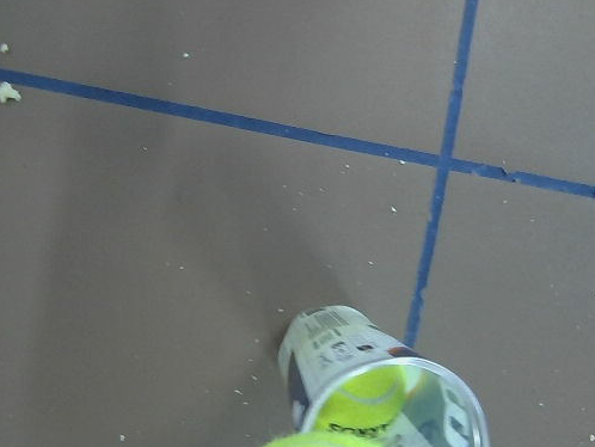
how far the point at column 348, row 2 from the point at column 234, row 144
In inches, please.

about 5.6 inches

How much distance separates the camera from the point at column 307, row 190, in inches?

about 17.0 inches

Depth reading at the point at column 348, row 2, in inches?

about 17.3 inches

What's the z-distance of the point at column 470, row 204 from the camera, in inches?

about 17.4 inches

